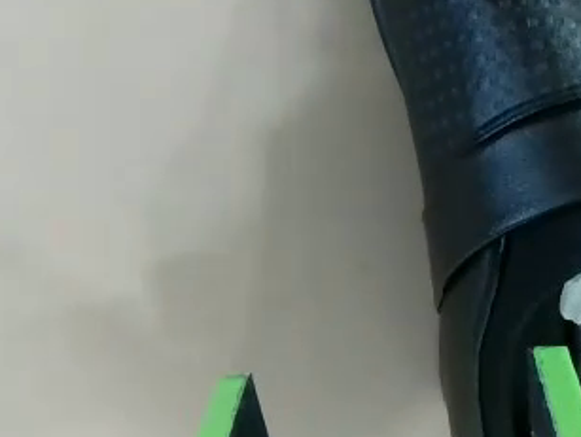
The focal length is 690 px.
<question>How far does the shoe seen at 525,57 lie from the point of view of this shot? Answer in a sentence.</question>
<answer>Measured from the camera, the shoe seen at 525,57 is 14.5 centimeters away.</answer>
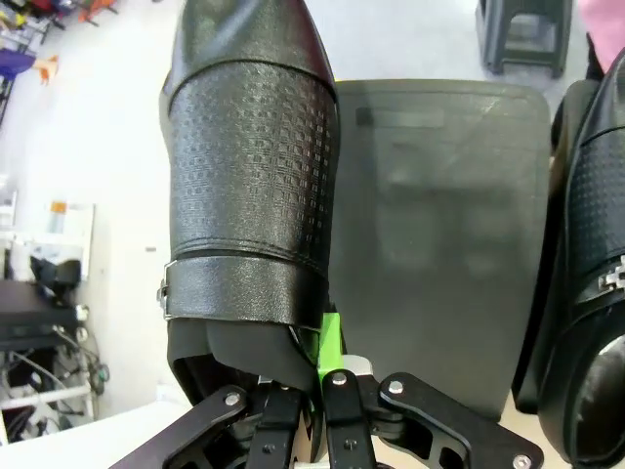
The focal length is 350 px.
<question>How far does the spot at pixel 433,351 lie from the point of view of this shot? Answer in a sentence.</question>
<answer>Measured from the camera, the spot at pixel 433,351 is 25.3 centimeters away.</answer>
